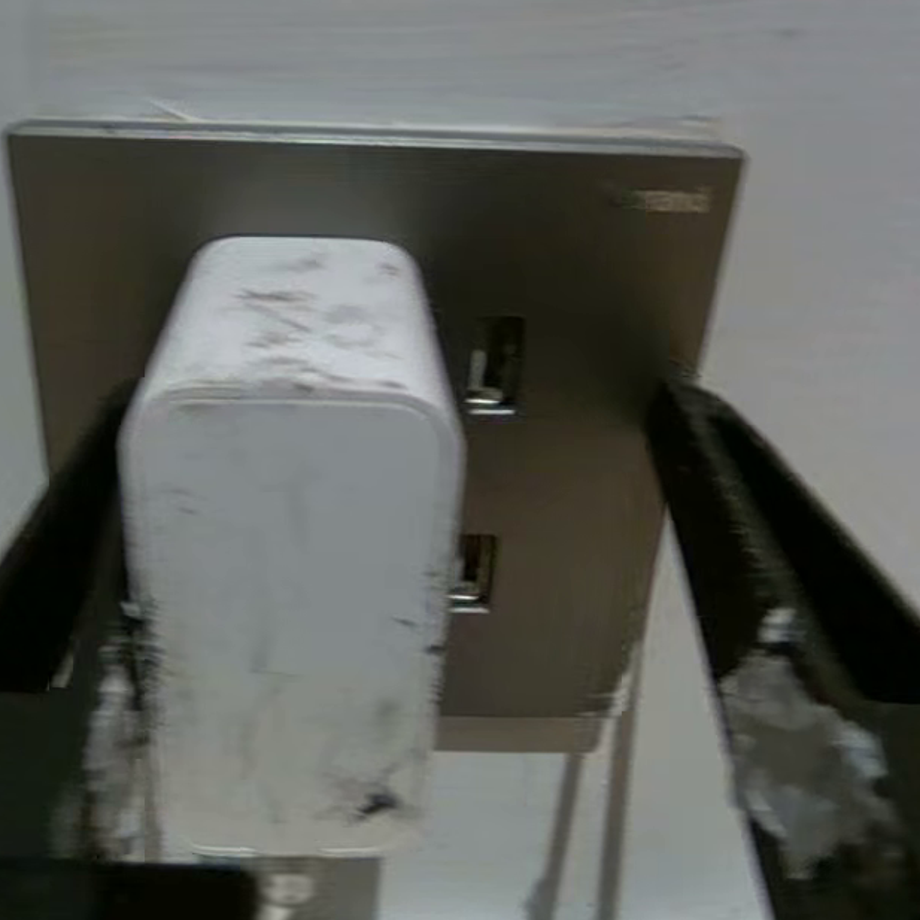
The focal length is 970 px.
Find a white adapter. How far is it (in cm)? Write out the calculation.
Pixel: (292, 431)
Edge pixels: (128, 546), (454, 546)
Span in the image = 454 - 128 = 326 px
Actual span ~ 2.9 cm
Depth = focal length * actual span / span in the image = 970 * 2.9 / 326 = 8.6 cm
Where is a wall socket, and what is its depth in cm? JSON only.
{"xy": [556, 225], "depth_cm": 11.8}
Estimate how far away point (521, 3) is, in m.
0.115
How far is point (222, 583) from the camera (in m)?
0.087
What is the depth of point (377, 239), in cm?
11.9
